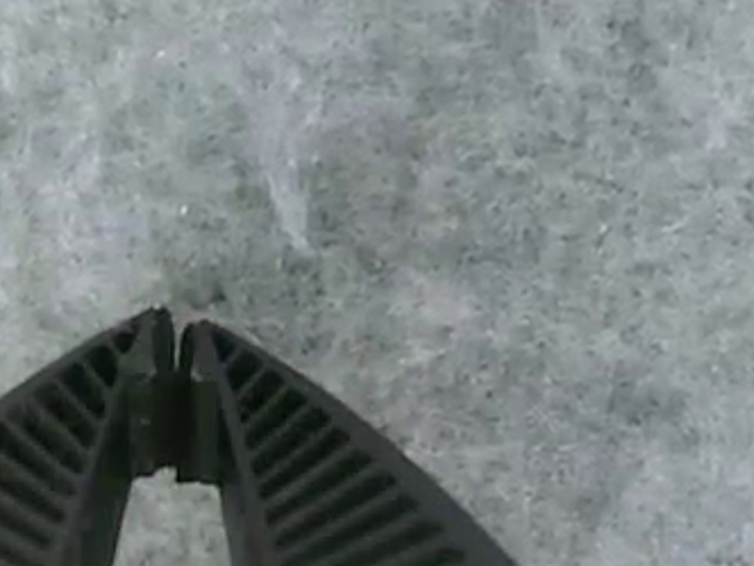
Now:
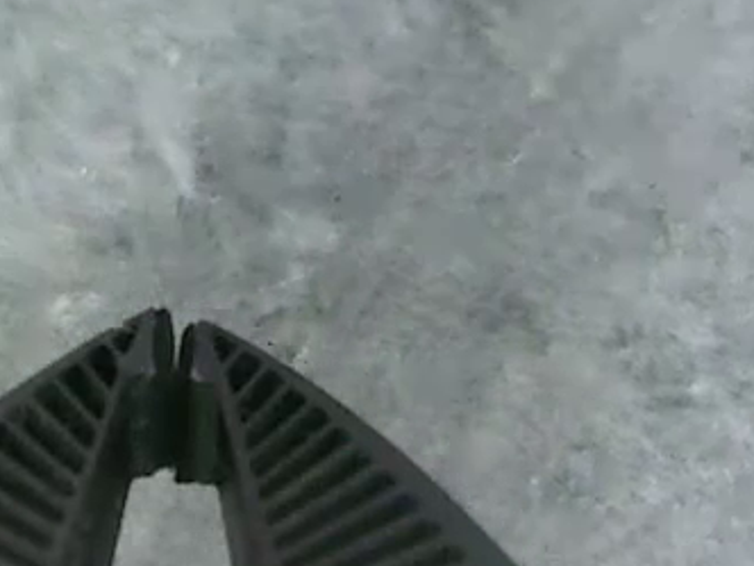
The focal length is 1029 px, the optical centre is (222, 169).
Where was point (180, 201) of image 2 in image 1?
[287, 251]
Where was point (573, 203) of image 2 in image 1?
[740, 277]
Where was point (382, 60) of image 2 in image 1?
[535, 98]
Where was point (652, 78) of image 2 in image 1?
out of view
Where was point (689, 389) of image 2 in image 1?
out of view
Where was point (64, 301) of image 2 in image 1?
hidden
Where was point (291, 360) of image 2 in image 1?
[405, 440]
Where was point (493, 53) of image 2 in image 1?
[669, 96]
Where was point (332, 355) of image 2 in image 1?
[452, 438]
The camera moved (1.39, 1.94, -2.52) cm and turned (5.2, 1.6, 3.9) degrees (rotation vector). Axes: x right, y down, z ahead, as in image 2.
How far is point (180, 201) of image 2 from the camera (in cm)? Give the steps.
In image 1: (287, 251)
Lens distortion: small
With the camera's turn undone = (287, 251) rotated by (-5.2, -1.6, -3.9) degrees = (267, 342)
Shift in y = 342 − 201 = 141 px
Pixels from centre = 342 − 169 = 173 px
Depth = (focal length × move down − pixels from centre × move ahead) / shift = (1029 × 1.94 − 173 × (-2.52)) / 141 = (1996.26 − (-435.96)) / 141 = 2432.22 / 141 = 17.2 cm
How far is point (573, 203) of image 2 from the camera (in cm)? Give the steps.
In image 1: (740, 277)
Lens distortion: small
With the camera's turn undone = (740, 277) rotated by (-5.2, -1.6, -3.9) degrees = (720, 336)
Shift in x = 720 − 573 = 147 px
Pixels from centre = 720 − 222 = 498 px
Depth = (focal length × move right − pixels from centre × move ahead) / shift = (1029 × 1.39 − 498 × (-2.52)) / 147 = (1430.31 − (-1254.96)) / 147 = 2685.27 / 147 = 18.3 cm
